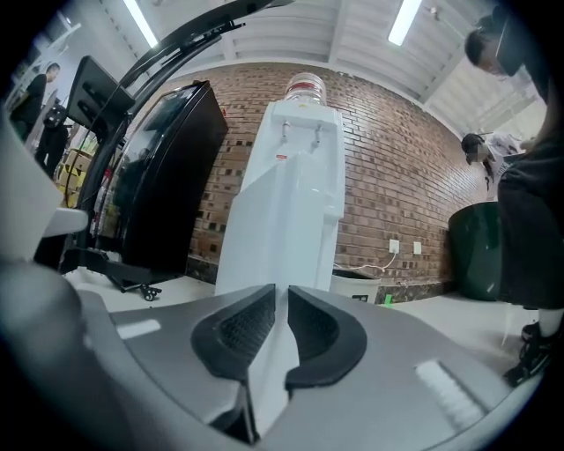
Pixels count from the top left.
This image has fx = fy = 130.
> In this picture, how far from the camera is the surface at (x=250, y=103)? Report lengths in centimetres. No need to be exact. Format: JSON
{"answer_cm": 90}
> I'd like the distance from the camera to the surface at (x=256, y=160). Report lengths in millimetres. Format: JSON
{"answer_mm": 377}
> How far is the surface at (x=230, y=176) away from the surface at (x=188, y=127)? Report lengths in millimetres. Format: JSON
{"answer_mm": 372}
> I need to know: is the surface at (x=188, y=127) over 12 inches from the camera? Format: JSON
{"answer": true}
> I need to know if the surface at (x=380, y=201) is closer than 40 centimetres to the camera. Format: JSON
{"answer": false}
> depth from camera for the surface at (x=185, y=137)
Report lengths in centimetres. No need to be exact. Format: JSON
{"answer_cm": 48}
